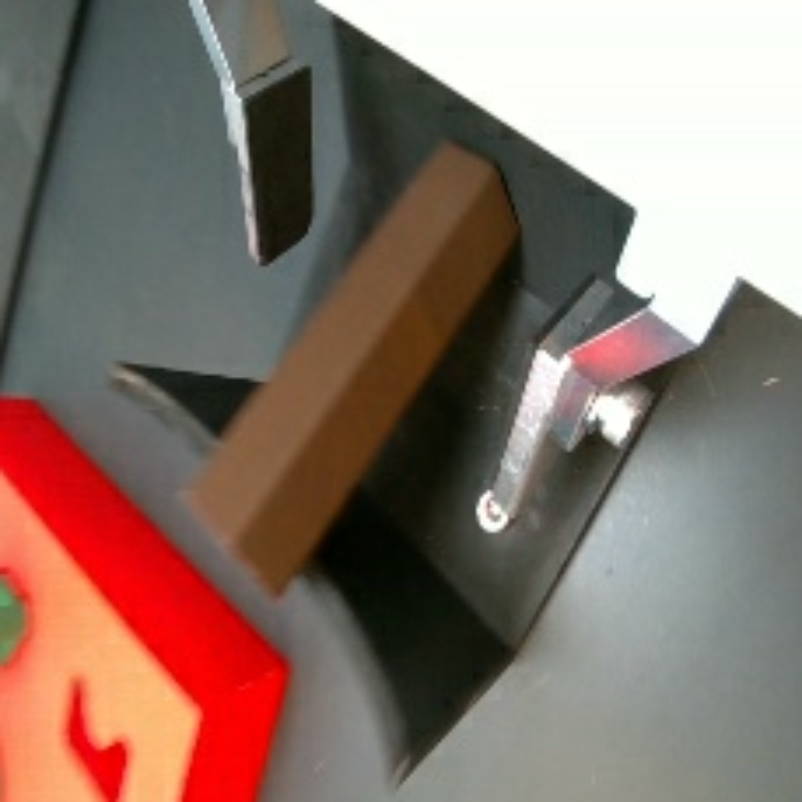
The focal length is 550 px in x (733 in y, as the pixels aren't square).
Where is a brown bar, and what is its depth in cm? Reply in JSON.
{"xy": [295, 453], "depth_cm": 12.4}
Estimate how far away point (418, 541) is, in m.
0.184
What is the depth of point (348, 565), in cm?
15.3
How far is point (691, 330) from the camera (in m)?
0.089
